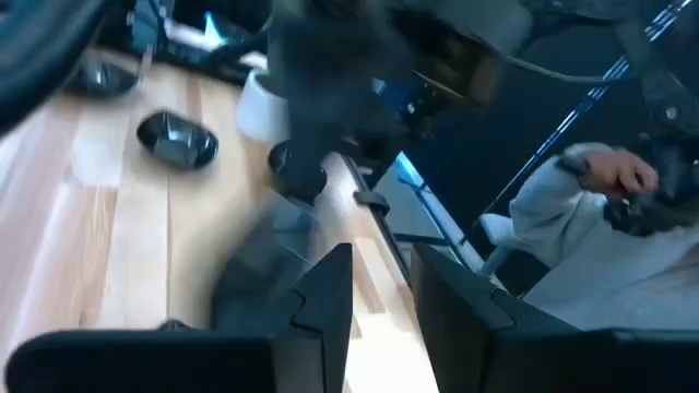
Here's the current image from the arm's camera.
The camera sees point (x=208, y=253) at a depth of 33.6 centimeters.
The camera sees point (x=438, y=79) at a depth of 19.4 centimeters.
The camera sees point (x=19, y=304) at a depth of 23.4 centimeters.
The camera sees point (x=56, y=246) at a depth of 27.2 centimeters.
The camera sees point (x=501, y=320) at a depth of 6.1 centimeters.
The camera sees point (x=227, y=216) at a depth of 38.4 centimeters.
